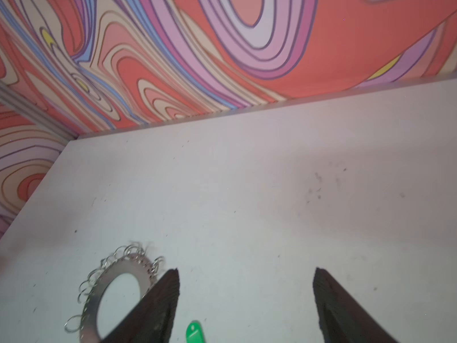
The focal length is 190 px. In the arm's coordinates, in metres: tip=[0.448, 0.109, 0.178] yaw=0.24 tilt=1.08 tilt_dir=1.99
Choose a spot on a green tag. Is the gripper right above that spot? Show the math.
Green tag: at (194, 332)
Where the gripper would land: (293, 297)
Offset right in the picture ≈ -0.130 m
Offset up in the picture ≈ -0.036 m
Picture right, in the arm's axes = (cos(yaw), sin(yaw)) = (cos(0.24), sin(0.24)) = (0.971, 0.238)
Picture up, in the arm's axes = (-sin(yaw), cos(yaw)) = (-0.238, 0.971)
Move = offset right × picture right + offset up × picture up = -0.130 × (0.971, 0.238) + (-0.036) × (-0.238, 0.971) = (-0.118, -0.066) m
Goal = tip + move = (0.448, 0.109) + (-0.118, -0.066) = (0.330, 0.043) m
Distance to move = √((-0.118)² + (-0.066)²) = 0.135 m
Lined up (within 0.02 m)? 0.135 ≥ 0.02, so no
